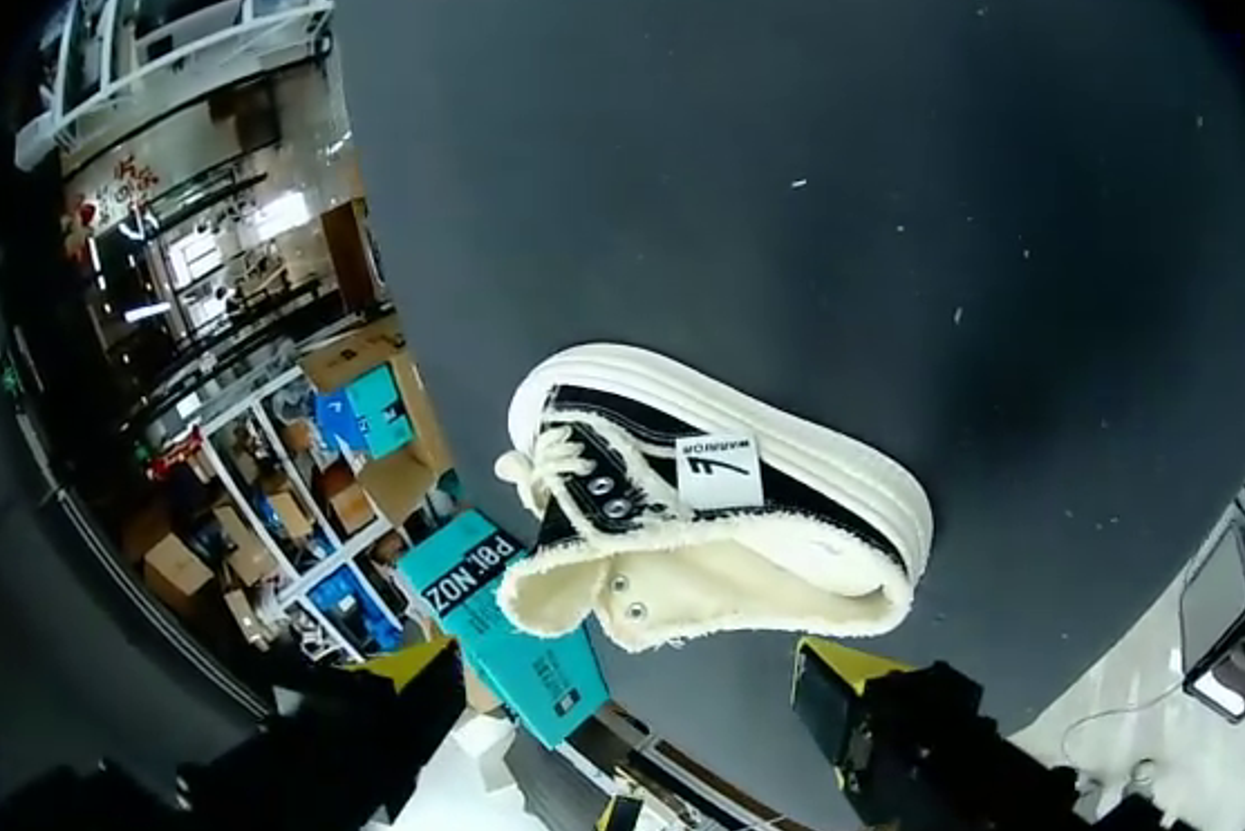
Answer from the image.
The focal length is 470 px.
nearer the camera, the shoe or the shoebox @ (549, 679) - the shoe
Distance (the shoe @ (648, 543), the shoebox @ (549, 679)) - 50.6 cm
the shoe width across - 12.3 cm
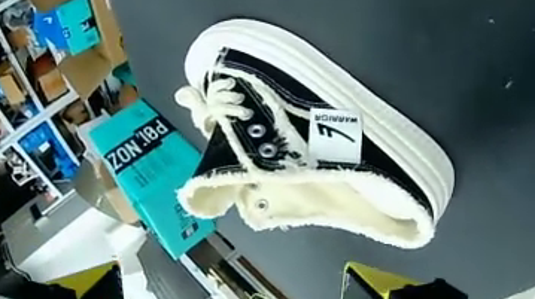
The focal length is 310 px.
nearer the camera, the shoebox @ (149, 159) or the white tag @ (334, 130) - the white tag
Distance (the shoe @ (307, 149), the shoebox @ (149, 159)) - 42.3 cm
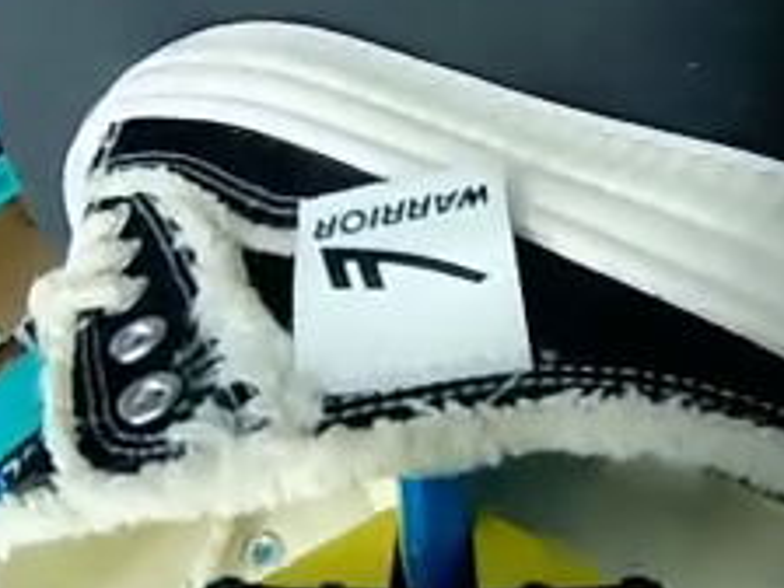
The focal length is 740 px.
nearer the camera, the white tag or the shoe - the shoe
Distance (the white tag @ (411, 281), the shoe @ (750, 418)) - 5.0 cm
